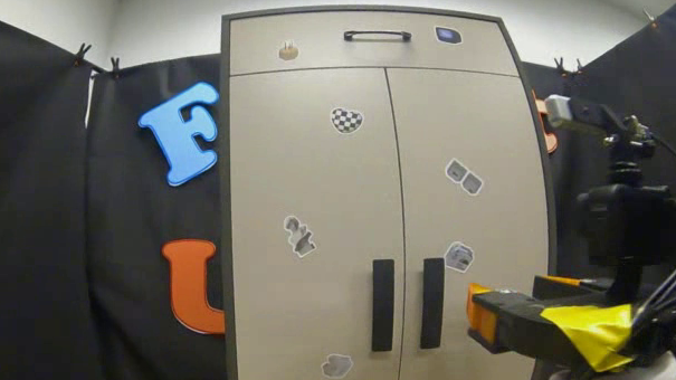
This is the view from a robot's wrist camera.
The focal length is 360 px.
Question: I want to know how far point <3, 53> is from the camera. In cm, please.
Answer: Roughly 52.7 cm

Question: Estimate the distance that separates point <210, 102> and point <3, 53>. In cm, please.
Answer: Roughly 62.1 cm

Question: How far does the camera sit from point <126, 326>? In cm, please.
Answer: Roughly 80.7 cm

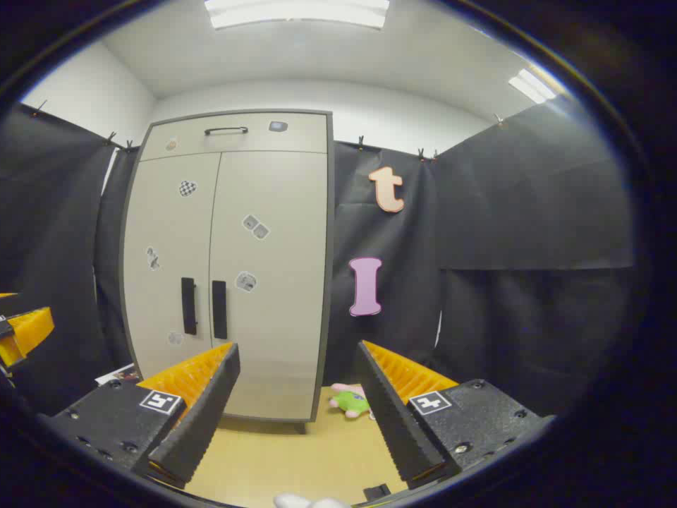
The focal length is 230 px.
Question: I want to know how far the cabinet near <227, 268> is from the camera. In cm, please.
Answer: Roughly 43.9 cm

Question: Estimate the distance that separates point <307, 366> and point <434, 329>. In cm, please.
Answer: Roughly 95.0 cm

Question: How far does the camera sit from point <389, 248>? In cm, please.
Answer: Roughly 113.3 cm

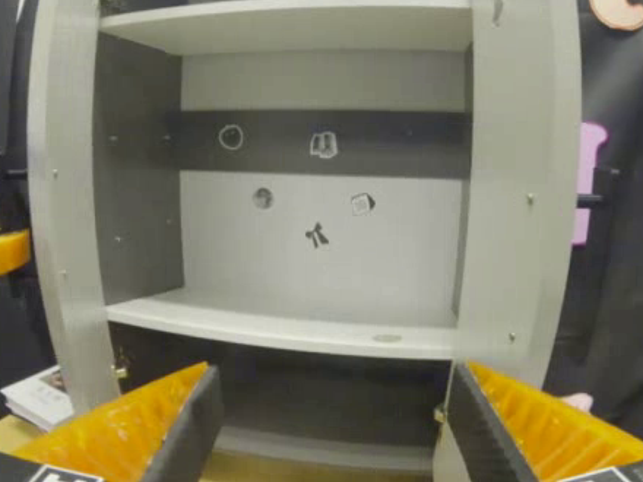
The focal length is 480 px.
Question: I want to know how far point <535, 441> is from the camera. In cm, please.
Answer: Roughly 10.2 cm

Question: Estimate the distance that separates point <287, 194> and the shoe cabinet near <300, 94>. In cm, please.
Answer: Roughly 21.2 cm

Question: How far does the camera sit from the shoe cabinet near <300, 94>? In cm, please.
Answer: Roughly 79.7 cm

